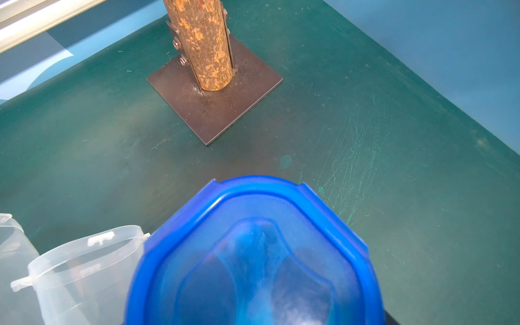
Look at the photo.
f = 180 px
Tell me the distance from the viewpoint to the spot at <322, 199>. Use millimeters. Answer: 211 mm
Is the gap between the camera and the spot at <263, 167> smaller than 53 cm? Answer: yes
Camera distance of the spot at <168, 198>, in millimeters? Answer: 214 mm
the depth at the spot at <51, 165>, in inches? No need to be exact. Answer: 9 in
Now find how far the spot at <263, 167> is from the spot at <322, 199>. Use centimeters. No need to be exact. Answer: 8 cm
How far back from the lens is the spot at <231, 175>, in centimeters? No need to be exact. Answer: 22 cm
